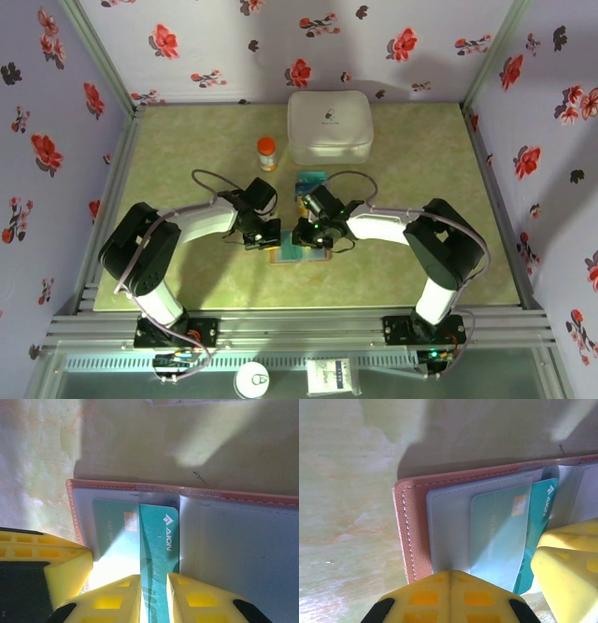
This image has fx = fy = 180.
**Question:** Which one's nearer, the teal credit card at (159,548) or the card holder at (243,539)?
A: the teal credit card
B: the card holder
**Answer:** B

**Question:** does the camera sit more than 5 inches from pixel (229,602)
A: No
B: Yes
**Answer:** A

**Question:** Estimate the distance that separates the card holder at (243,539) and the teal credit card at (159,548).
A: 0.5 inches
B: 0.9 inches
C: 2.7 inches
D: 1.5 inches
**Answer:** D

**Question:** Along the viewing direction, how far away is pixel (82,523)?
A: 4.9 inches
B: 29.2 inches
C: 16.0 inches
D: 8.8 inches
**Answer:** A

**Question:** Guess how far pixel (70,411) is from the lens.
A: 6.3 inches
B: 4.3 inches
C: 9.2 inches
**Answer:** B

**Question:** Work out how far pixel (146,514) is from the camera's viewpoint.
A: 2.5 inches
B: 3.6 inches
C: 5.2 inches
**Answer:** B

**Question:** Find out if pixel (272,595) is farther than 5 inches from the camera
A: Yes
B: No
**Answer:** B

